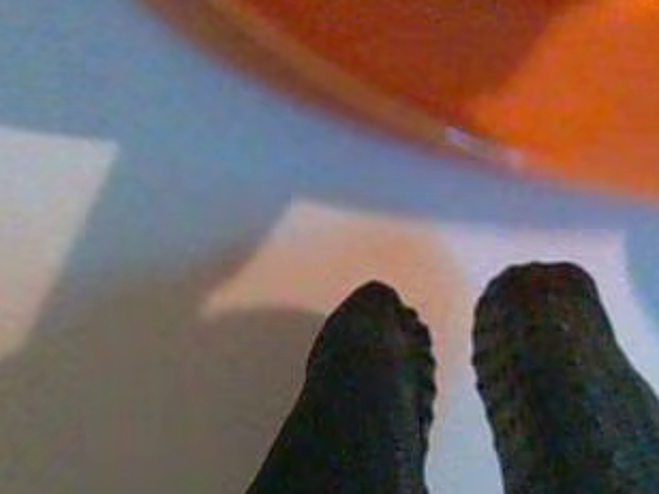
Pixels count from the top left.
How far away does the spot at pixel (559, 383) sit from the point where this was shot? Report lengths in centimetres. Roughly is fine.

7

If I drew a straight line from the spot at pixel (559, 383) to the spot at pixel (43, 379), how long would it be? Report lengths in centimetres. Roughly is fine.

7

Please report the distance between the lens and the spot at pixel (43, 379). Report lengths in centimetres. Roughly is fine.

11

Compute the norm of the vector from the spot at pixel (142, 120) to the spot at pixel (277, 112). Report lengths in centimetres. Roughly is fine.

2

